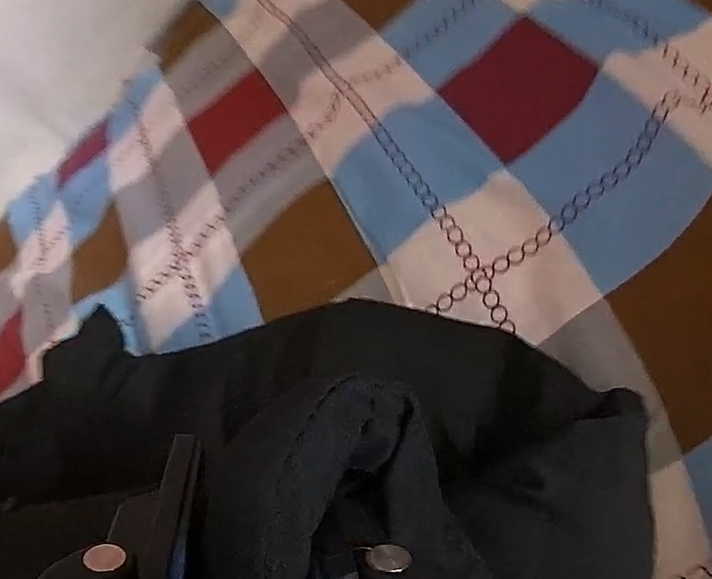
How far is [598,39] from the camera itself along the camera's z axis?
0.742ft

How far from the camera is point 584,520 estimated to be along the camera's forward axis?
131 mm

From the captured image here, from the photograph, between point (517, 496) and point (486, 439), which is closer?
point (517, 496)

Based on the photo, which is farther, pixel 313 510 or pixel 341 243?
pixel 341 243

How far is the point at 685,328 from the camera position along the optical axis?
170mm

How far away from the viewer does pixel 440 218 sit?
0.25 m

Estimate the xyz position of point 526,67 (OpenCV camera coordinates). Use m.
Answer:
(0.089, -0.110, 0.248)

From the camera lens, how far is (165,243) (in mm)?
348

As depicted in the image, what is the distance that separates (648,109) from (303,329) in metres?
0.17

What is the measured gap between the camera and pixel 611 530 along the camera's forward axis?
0.13 m

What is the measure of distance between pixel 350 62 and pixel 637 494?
0.28m

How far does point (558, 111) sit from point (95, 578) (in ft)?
0.81

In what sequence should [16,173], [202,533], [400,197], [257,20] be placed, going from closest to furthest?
[202,533]
[400,197]
[257,20]
[16,173]

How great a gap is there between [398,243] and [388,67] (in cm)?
11.9

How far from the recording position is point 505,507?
0.458 feet

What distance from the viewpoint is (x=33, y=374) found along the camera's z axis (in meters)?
0.39

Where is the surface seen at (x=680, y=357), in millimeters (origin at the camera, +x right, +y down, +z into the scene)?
(117, 21, 168)

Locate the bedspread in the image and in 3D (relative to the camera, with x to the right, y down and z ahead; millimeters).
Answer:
[597,127], at (109, -71, 216)
